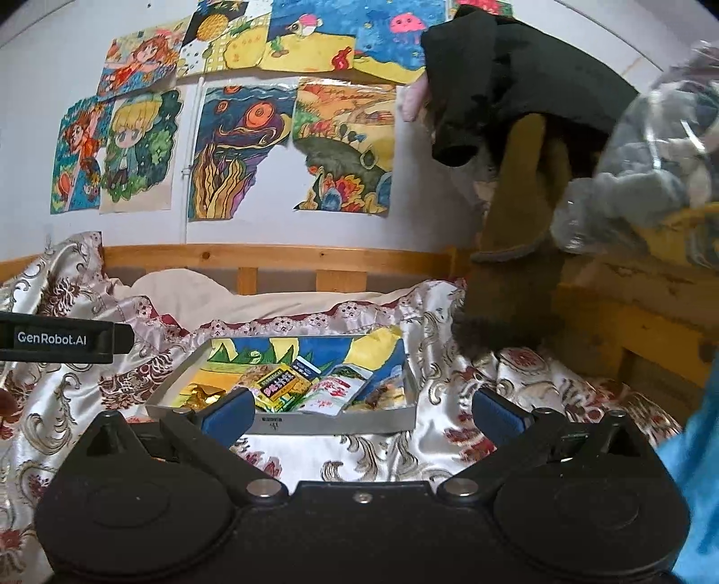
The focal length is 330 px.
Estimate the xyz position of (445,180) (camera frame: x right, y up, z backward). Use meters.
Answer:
(0.212, 0.339, -0.819)

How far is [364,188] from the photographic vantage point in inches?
31.82

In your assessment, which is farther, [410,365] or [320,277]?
[320,277]

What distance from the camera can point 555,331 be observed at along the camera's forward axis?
0.46 m

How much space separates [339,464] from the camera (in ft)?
1.06

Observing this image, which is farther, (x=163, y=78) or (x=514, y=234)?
(x=163, y=78)

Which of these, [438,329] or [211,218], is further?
[211,218]

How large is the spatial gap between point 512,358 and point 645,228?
23.1 centimetres

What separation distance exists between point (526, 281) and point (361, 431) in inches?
11.21

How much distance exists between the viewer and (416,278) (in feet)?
2.65

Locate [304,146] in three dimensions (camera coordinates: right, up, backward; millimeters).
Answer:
(-148, 412, -765)

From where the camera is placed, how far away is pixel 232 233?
0.79 m

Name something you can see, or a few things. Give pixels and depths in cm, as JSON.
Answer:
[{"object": "brown snack", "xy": [381, 395], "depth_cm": 38.7}, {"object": "wooden bed rail", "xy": [269, 255], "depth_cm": 76.0}, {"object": "yellow snack pack", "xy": [281, 387], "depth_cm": 42.1}, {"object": "shallow grey tray", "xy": [332, 422], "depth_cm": 36.3}, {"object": "gold foil packet", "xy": [201, 393], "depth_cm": 45.3}]

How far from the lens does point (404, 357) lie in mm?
500

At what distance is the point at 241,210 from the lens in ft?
2.57

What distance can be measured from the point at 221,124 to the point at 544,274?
81.6 centimetres

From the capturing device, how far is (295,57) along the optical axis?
0.69 m

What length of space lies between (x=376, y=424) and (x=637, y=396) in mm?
294
